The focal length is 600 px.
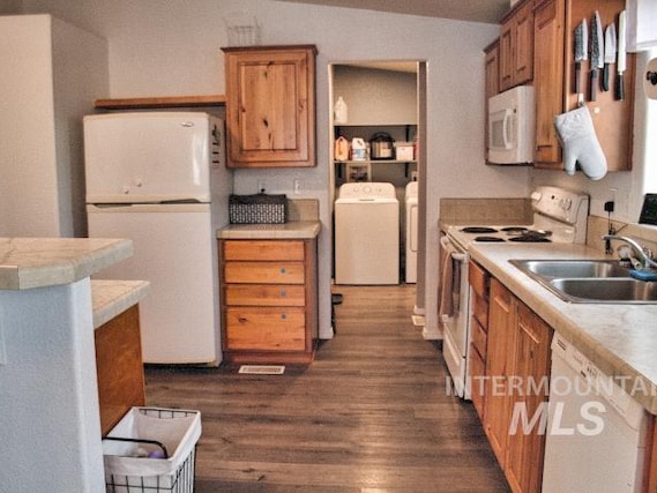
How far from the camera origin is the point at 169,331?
12.2 feet

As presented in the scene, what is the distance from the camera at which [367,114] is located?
21.9 feet

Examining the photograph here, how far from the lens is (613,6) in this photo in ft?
8.25

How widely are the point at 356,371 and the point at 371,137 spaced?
3.70 metres

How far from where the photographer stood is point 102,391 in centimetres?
166

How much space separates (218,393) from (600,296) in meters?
2.10

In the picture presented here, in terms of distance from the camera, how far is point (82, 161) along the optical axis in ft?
12.8

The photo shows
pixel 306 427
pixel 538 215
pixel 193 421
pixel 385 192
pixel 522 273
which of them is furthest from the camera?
pixel 385 192

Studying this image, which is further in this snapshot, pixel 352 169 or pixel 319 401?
pixel 352 169

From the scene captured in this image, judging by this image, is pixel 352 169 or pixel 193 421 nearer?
pixel 193 421

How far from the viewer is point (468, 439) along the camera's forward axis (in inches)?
112

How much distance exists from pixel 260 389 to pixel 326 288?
1.09 metres

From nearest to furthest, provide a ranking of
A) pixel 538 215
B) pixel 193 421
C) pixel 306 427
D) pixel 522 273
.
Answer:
pixel 193 421 < pixel 522 273 < pixel 306 427 < pixel 538 215

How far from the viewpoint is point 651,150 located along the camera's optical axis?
2460 mm

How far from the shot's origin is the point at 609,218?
9.12 ft

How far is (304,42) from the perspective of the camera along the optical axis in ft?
13.5

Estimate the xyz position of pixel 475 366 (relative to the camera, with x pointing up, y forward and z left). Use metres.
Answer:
(-0.59, 2.97, -0.72)

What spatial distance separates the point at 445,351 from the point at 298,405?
3.55 ft

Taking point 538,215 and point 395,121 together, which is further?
point 395,121

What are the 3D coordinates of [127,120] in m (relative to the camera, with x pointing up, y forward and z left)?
(0.75, 3.58, 1.20)

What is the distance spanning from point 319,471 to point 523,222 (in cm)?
240

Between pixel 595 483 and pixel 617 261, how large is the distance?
1.28 meters

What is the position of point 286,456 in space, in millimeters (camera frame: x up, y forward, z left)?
(-938, 2687, 186)
